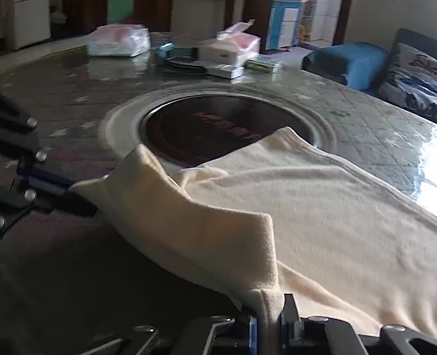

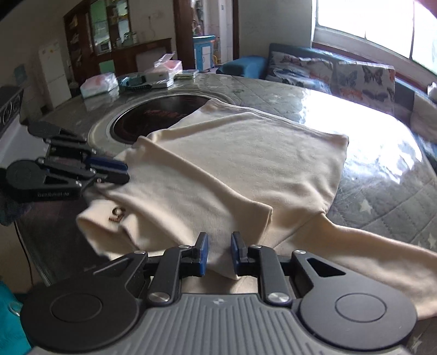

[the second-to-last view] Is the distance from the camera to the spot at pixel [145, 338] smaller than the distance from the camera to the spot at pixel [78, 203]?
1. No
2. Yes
2.
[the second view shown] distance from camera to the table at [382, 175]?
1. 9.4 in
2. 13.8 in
1.
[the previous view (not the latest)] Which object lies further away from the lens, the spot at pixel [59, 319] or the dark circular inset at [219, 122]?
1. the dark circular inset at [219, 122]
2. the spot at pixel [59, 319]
1.
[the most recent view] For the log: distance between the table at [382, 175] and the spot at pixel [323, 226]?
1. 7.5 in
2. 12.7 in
1.
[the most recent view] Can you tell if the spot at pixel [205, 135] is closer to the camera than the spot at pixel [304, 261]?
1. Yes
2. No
2.
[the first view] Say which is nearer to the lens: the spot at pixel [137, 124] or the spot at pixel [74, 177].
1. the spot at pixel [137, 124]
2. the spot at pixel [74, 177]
2.
